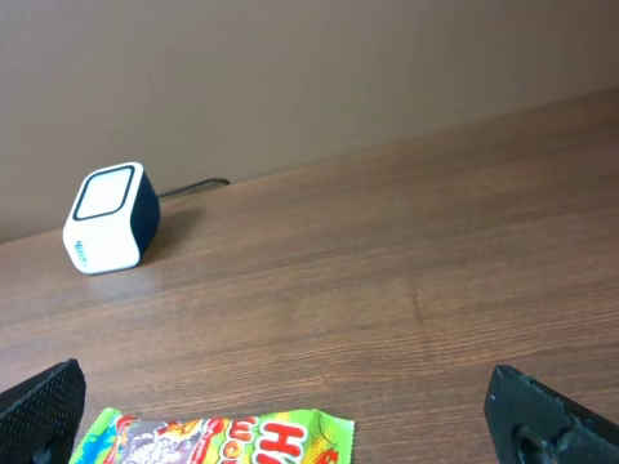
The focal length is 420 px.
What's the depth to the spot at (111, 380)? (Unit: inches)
Approx. 13.2 in.
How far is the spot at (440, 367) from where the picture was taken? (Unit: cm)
Approx. 27.7 cm.
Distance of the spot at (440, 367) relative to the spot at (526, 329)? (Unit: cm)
Approx. 6.6 cm.
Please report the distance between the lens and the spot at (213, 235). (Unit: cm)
Approx. 50.0 cm.
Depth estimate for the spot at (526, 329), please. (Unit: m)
Approx. 0.288 m.
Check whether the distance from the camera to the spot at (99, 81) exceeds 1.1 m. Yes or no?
No.
